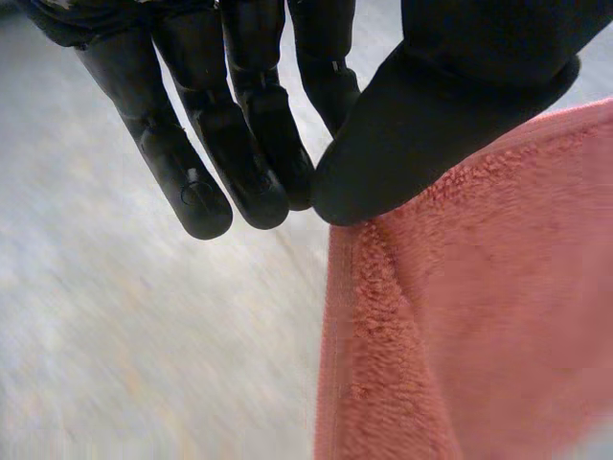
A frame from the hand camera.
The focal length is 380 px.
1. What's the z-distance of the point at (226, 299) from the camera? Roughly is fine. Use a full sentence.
Relative to the camera, the point at (226, 299) sits at a depth of 27 inches.
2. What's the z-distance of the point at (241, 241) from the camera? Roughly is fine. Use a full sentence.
Relative to the camera, the point at (241, 241) sits at a depth of 29 inches.
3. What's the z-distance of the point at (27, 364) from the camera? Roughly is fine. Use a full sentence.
Relative to the camera, the point at (27, 364) sits at a depth of 25 inches.
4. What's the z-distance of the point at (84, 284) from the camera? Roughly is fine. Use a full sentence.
Relative to the camera, the point at (84, 284) sits at a depth of 28 inches.
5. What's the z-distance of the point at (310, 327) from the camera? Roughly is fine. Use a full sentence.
Relative to the camera, the point at (310, 327) sits at a depth of 26 inches.
